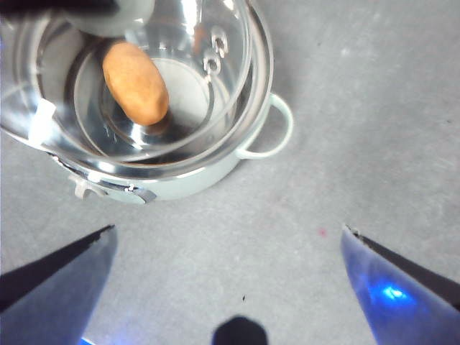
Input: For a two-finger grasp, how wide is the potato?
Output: about 0.052 m
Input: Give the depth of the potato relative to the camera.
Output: about 0.323 m
